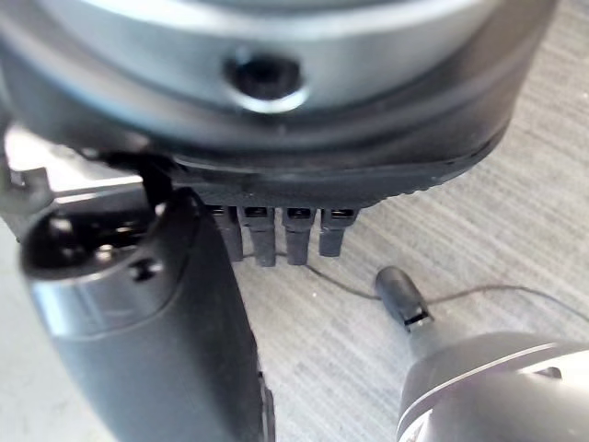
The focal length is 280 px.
(1) From this vantage point, how far off is the point at (496,227)? (Unit: metres) Digits only.
Solution: 0.544
(2) Is the distance from the camera to the point at (577,54) greater than the distance to the point at (319,207)?
Solution: yes
(3) Please report the distance between the lens and the point at (355,335). (Unit: metres) Digits only.
Solution: 0.591
(4) I need the depth offset of the point at (324,358) relative to the point at (303,184), please. (Unit: metres) Digits only.
Solution: 0.534
(5) What's the distance from my viewpoint to the point at (336,284)? (Unit: metres) Digits only.
Solution: 0.609
(6) Next, the distance between the point at (355,335) and the point at (577,54). (Unit: metres) Digits only.
Solution: 0.729
